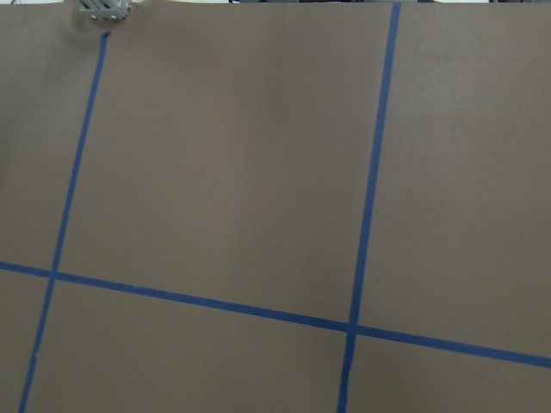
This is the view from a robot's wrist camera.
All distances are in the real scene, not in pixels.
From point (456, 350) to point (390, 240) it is 13.1 centimetres.
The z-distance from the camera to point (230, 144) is 50.7 centimetres.
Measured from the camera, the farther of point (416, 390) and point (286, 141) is point (286, 141).
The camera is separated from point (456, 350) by 41.4 centimetres.
